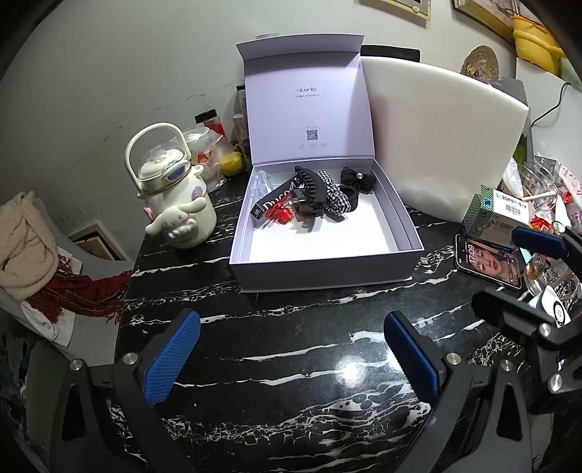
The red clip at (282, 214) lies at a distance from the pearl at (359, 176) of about 6.0 in.
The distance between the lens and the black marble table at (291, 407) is 7.2 in.
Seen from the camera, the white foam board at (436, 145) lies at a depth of 10.3 in.
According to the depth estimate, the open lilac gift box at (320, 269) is 9.6 in from the camera.
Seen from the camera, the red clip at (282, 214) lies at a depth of 13.6 in.
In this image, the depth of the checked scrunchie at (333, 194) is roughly 12.7 in.
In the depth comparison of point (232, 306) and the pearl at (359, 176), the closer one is point (232, 306).
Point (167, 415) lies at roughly 6.9 in from the camera.
